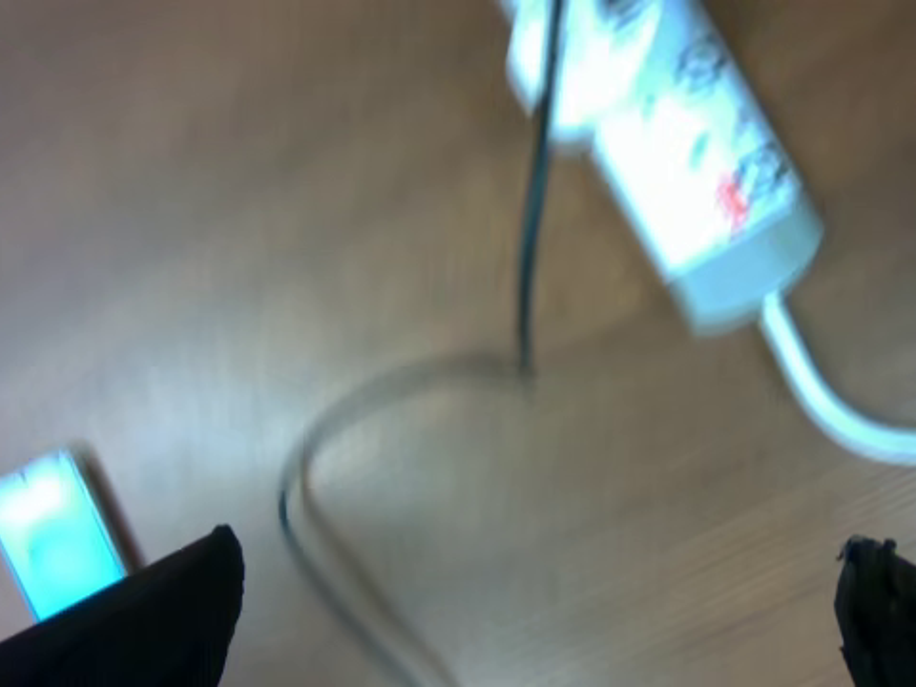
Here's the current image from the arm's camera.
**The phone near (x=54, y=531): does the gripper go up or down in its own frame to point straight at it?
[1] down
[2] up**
1

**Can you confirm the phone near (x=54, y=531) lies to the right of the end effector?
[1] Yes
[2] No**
2

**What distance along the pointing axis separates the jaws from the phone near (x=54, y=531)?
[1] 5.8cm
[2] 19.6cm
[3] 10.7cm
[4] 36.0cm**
2

